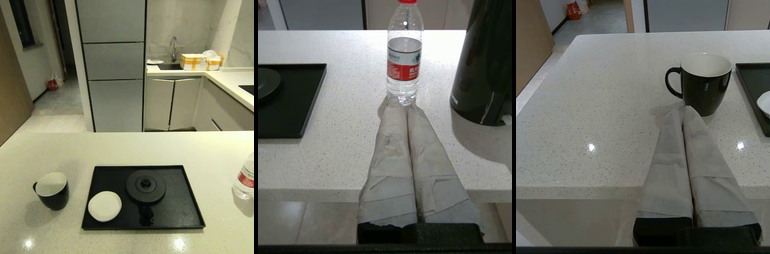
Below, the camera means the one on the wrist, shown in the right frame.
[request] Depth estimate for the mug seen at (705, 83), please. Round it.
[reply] 38 cm
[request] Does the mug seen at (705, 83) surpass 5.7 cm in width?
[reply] yes
